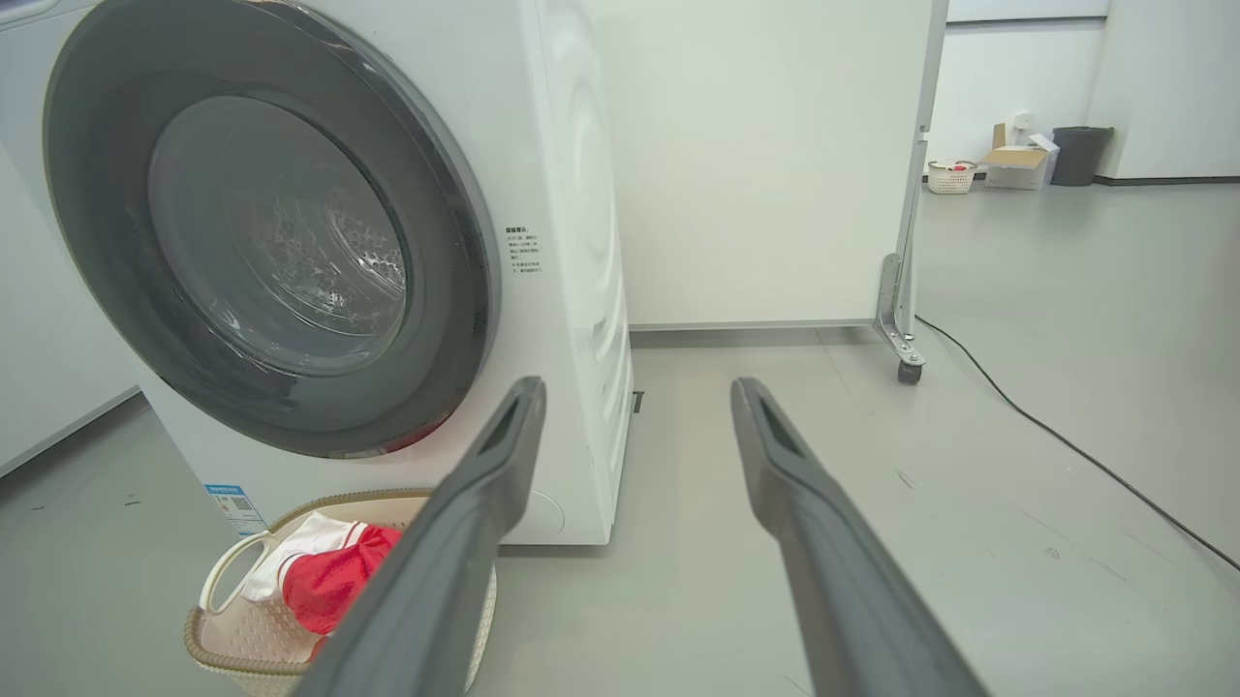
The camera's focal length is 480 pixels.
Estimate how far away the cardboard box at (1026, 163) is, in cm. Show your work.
True size ≈ 32.7 cm
Edge pixels: (988, 153), (1052, 171)
Apparent size = √((1052 − 988)² + (171 − 153)²) = 66 px
Depth = focal length × true size / apparent size = 480 × 32.7 / 66 = 237.8 cm
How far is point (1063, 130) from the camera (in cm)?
242.1
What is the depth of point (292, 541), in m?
0.56
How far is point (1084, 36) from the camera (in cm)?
233.7
